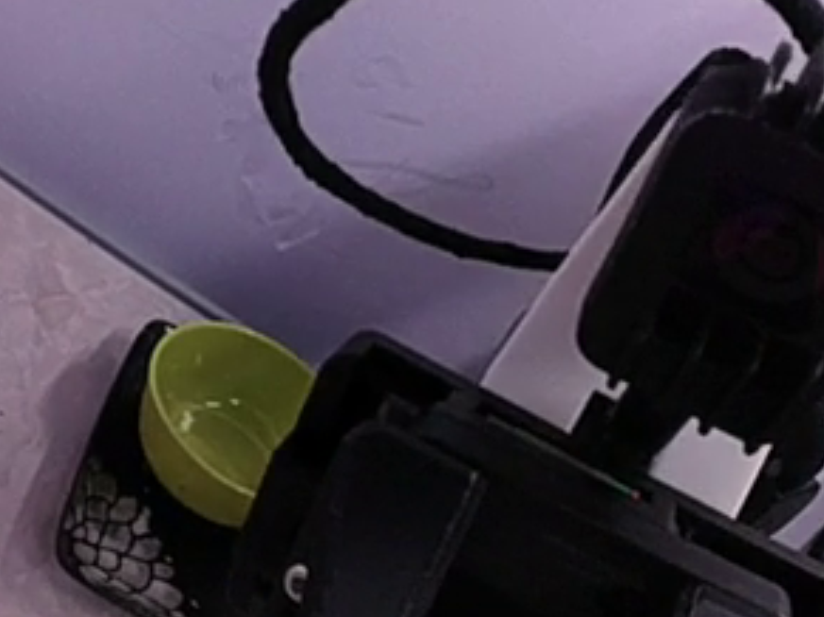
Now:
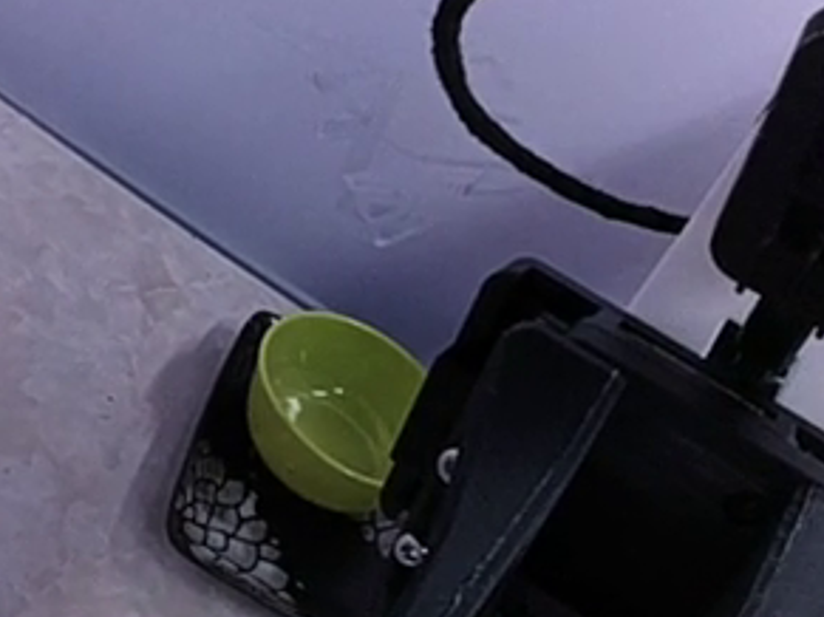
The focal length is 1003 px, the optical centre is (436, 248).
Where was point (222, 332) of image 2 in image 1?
[116, 341]
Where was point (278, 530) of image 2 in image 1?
[172, 548]
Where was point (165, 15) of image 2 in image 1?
[62, 14]
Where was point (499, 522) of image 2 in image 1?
moved
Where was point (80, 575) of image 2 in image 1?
out of view
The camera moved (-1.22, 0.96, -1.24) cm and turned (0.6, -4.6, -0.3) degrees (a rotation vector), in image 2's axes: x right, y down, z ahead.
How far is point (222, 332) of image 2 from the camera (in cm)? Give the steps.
Match in image 1: (116, 341)
Lens distortion: too large to triangulate
Depth ≈ 56.7 cm
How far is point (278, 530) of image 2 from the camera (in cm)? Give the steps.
Match in image 1: (172, 548)
Lens distortion: too large to triangulate
Depth ≈ 46.2 cm
